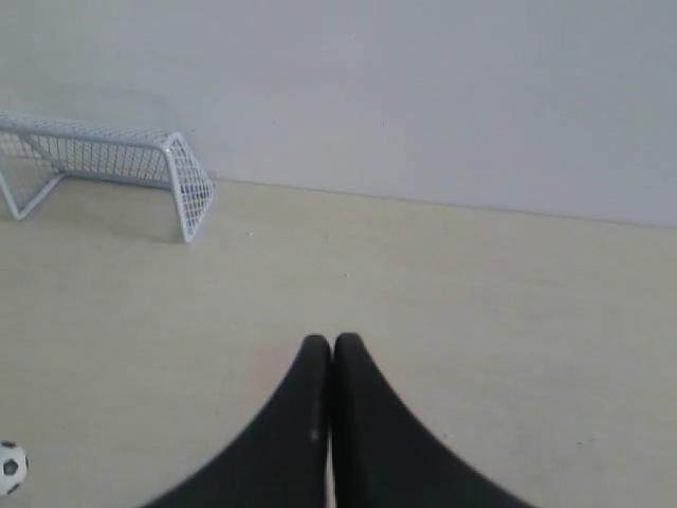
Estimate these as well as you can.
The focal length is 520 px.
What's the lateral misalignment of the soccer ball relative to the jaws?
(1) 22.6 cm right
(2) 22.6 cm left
2
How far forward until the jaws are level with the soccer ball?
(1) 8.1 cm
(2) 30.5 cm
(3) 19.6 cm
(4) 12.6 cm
3
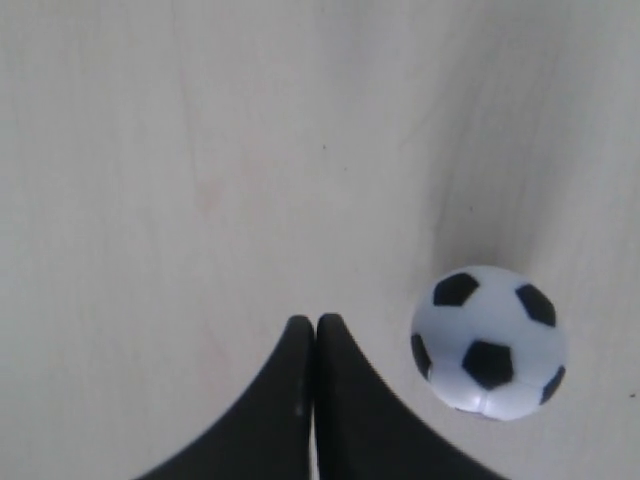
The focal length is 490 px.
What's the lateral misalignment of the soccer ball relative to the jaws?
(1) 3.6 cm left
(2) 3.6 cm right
2
